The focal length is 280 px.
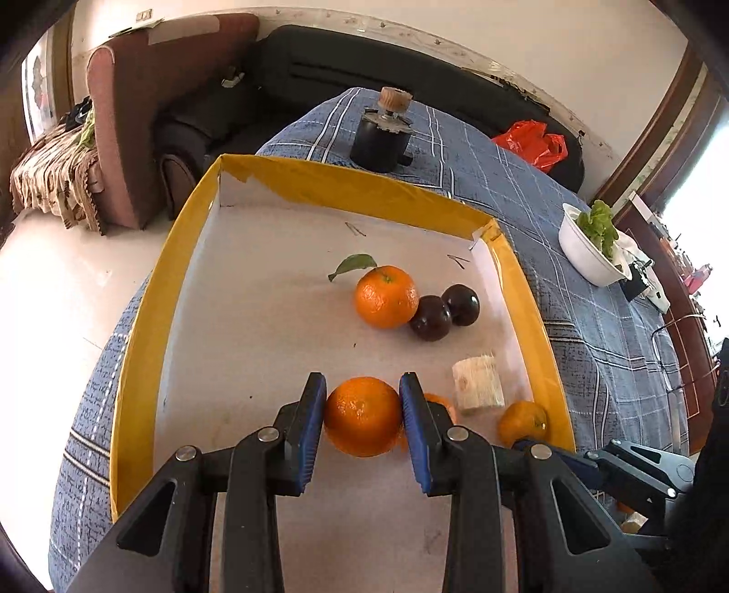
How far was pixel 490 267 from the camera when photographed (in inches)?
8.84

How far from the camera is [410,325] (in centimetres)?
17.2

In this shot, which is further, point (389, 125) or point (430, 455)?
point (389, 125)

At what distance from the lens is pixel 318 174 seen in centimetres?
18.3

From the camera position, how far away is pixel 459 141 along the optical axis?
41.1 cm

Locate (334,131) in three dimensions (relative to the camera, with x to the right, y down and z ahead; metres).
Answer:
(-0.036, -0.219, 0.300)

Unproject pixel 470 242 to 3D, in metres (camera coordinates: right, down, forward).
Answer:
(0.101, -0.060, 0.244)

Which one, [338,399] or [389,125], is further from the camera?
[389,125]

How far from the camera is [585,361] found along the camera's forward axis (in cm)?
20.5

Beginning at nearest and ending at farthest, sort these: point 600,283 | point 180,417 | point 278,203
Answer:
point 180,417, point 278,203, point 600,283

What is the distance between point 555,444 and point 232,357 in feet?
0.669

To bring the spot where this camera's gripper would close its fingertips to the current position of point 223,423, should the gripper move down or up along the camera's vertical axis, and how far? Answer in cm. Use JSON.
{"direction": "down", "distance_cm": 2.2}

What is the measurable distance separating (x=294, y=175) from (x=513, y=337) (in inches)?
8.02

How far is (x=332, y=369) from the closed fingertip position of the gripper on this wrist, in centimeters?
2.5

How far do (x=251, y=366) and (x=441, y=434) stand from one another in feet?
0.330

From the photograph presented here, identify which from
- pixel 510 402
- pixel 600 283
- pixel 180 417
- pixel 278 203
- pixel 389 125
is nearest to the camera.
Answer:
pixel 180 417

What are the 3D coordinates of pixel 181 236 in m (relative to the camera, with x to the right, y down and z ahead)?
(-0.099, -0.038, 0.125)

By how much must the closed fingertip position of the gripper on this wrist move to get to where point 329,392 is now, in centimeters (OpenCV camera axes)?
(-1.8, 1.0, 1.2)

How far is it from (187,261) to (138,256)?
47.66 inches

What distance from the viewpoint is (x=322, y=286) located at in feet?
0.570

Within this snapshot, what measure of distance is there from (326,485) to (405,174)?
0.304 metres

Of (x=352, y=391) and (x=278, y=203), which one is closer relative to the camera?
(x=352, y=391)

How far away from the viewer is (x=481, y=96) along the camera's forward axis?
99.2 centimetres

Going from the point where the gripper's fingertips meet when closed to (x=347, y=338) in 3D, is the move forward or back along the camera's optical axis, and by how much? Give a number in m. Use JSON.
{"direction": "forward", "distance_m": 0.031}

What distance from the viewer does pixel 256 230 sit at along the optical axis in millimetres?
179

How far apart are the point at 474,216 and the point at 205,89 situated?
1328 mm

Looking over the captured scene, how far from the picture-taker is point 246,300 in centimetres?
15.3
